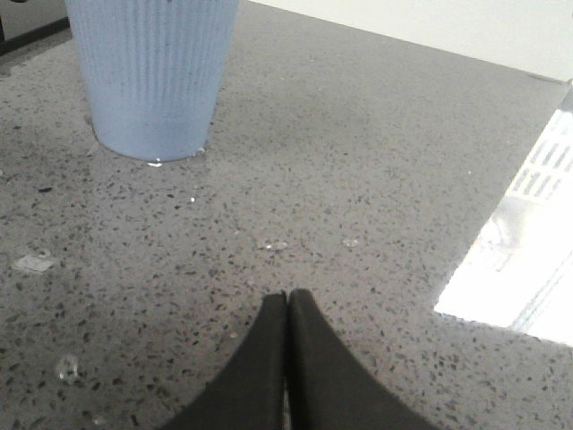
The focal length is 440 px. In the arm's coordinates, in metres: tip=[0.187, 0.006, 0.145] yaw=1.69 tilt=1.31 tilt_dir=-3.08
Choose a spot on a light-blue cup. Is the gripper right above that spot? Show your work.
Light-blue cup: at (154, 54)
Where the gripper would land: (274, 395)
Error right in the image ≈ -0.058 m
Error up in the image ≈ 0.106 m
Image right, in the arm's axes = (cos(yaw), sin(yaw)) = (cos(1.69), sin(1.69)) = (-0.119, 0.993)
Image up, in the arm's axes = (-sin(yaw), cos(yaw)) = (-0.993, -0.119)
Move = error right × image right + error up × image up = -0.058 × (-0.119, 0.993) + 0.106 × (-0.993, -0.119) = (-0.098, -0.070) m
Target = tip + move = (0.187, 0.006) + (-0.098, -0.070) = (0.089, -0.064) m
Distance to move = √((-0.098)² + (-0.070)²) = 0.120 m
Lined up (within 0.02 m)? 0.120 ≥ 0.02, so no
